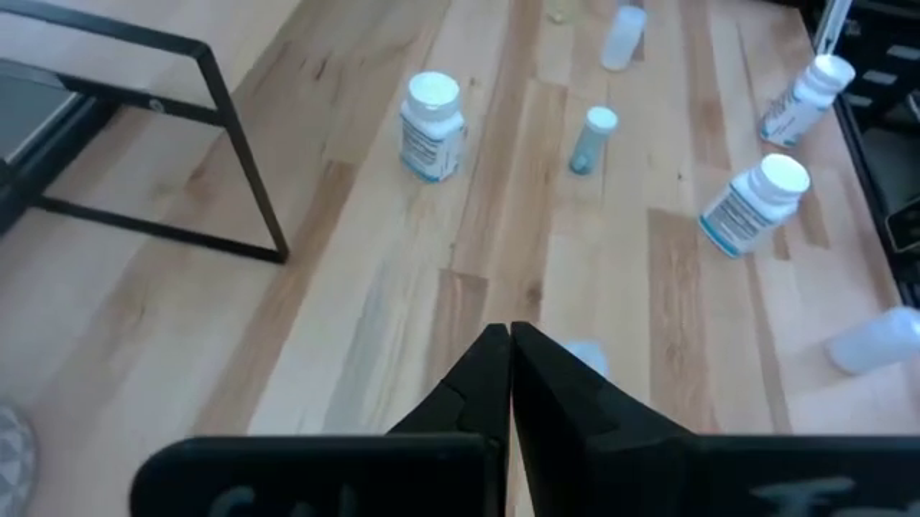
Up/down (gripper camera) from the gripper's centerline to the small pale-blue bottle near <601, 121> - Up
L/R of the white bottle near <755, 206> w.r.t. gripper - Right
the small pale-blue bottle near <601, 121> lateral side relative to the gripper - Right
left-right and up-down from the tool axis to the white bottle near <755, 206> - Right: 220 millimeters, down: 27 millimeters
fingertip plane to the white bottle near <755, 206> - 265 millimeters
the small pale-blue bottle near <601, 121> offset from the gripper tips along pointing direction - 313 millimeters
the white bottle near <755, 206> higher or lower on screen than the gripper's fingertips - Higher
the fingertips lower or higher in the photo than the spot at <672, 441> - Higher
